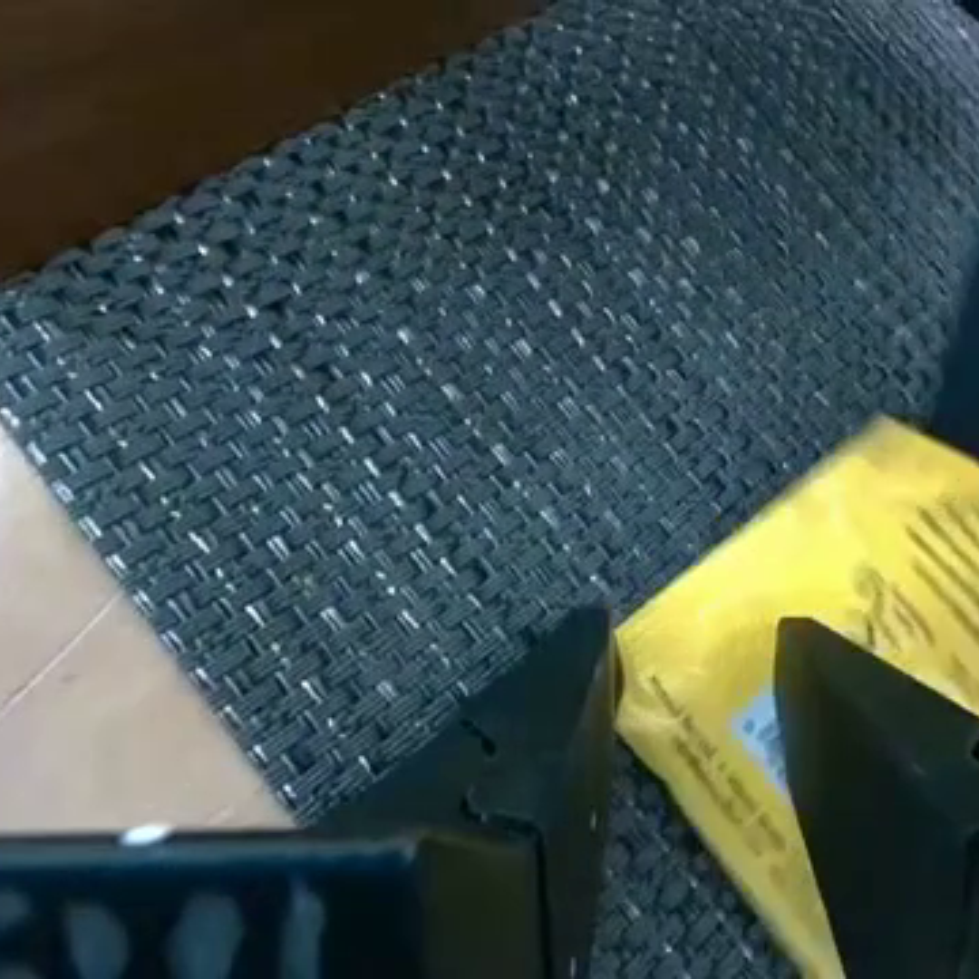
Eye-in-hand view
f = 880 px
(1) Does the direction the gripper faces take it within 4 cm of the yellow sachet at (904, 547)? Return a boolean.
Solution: True
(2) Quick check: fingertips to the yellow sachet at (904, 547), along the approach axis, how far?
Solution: Roughly 0.011 m.
